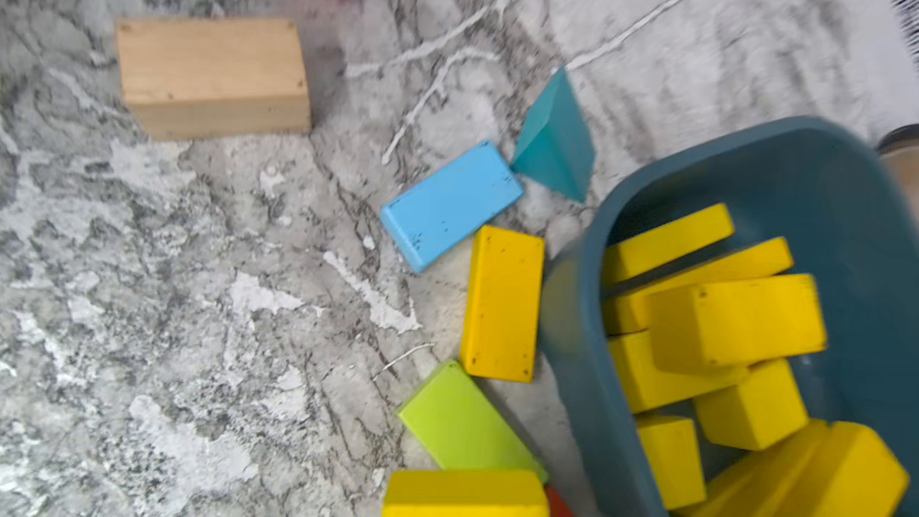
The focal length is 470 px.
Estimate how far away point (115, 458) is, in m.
0.167
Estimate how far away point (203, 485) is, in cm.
17.3
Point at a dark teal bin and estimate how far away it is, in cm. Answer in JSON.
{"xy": [804, 186], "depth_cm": 22.2}
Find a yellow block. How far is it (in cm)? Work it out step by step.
Pixel: (507, 253)
Edge pixels: (495, 378), (509, 231)
Apparent span = √((509 − 495)² + (378 − 231)²) = 148 px
Real span ≈ 5.9 cm
Distance = focal length × real span / apparent span = 470 × 5.9 / 148 = 18.7 cm
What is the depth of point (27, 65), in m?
0.181
